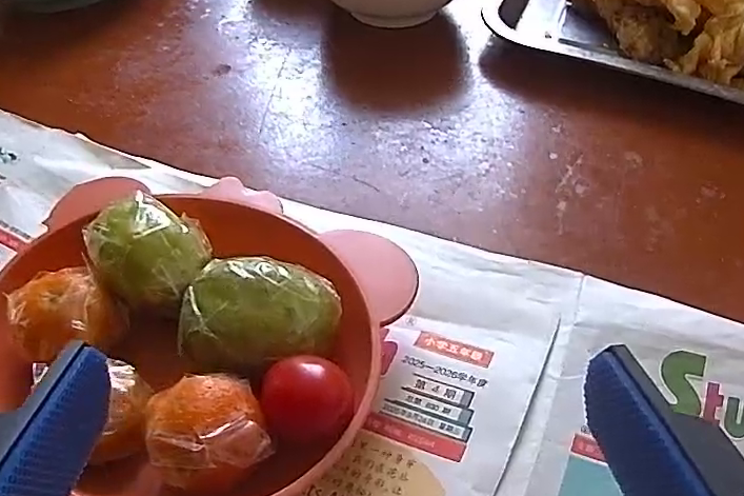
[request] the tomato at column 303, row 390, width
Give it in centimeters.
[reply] 2.9
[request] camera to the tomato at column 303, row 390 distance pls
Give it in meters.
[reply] 0.187
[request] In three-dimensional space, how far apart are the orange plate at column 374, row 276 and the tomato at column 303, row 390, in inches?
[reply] 2.3
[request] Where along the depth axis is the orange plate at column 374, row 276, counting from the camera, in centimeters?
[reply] 23.2
